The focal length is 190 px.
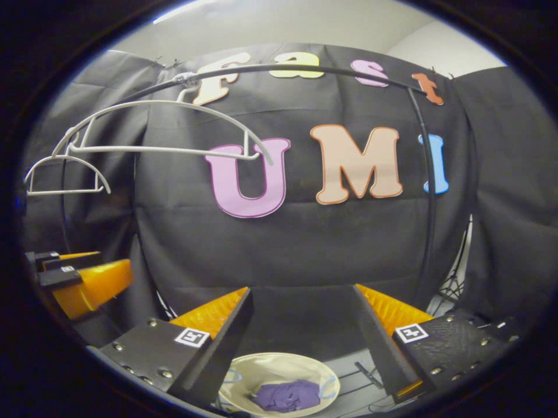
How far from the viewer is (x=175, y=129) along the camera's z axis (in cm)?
59.5

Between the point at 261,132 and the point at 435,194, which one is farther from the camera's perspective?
the point at 261,132

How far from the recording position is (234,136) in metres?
0.599

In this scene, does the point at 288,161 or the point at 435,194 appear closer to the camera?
the point at 435,194

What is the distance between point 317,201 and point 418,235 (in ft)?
1.489

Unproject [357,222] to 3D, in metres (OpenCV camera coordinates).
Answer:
(0.271, 0.054, 0.601)

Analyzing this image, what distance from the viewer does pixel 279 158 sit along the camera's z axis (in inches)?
23.05

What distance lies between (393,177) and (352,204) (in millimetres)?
205

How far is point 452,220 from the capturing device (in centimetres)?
56.5

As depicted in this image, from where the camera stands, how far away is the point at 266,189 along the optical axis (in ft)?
2.005

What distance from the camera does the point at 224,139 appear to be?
605 mm

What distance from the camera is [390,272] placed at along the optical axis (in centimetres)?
59.4

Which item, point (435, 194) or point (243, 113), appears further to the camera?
point (243, 113)

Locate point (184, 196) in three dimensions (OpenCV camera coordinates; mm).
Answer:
(-339, -52, 602)

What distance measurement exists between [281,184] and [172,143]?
1.532 ft

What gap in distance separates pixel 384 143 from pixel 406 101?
34.1 cm

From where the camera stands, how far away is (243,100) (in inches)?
22.93

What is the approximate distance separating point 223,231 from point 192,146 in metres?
0.381

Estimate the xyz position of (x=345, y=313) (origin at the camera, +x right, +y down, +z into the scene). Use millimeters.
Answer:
(258, 480, 603)

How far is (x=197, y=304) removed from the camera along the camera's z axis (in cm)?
58.4

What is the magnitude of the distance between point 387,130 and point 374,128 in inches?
2.29
